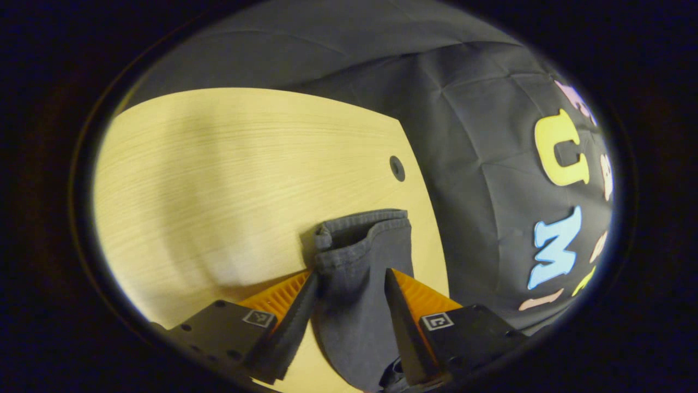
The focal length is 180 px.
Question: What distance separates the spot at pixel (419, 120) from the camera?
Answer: Around 0.648 metres.

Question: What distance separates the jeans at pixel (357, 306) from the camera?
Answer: Around 0.143 metres.

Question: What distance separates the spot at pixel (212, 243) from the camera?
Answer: Around 0.099 metres.

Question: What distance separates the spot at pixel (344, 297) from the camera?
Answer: Around 0.142 metres.

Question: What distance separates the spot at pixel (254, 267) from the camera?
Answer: Around 0.118 metres.

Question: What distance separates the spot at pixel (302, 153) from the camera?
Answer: Around 0.190 metres.

